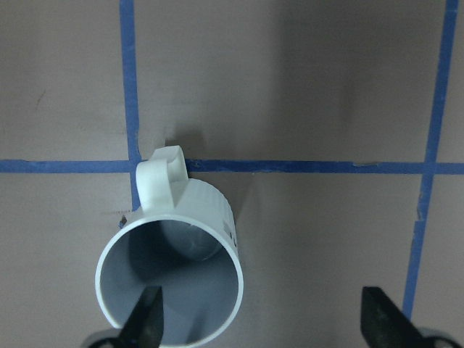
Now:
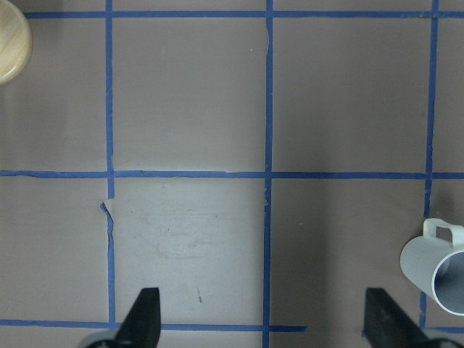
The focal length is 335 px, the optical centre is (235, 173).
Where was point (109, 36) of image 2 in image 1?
out of view
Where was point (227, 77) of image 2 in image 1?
out of view
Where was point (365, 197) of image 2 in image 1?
out of view
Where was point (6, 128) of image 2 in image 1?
out of view
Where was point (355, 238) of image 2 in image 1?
out of view
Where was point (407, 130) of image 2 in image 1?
out of view
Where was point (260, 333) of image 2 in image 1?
out of view
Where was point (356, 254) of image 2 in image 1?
out of view
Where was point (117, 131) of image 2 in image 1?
[145, 79]
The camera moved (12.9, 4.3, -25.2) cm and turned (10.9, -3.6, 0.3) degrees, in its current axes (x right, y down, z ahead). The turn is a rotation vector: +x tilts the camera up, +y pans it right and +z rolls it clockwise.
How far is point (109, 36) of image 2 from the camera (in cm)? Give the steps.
Match in image 1: out of view, so can't triangulate
Depth ≈ 49.7 cm
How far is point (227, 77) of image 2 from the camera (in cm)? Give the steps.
Match in image 1: out of view, so can't triangulate
Depth ≈ 49.7 cm
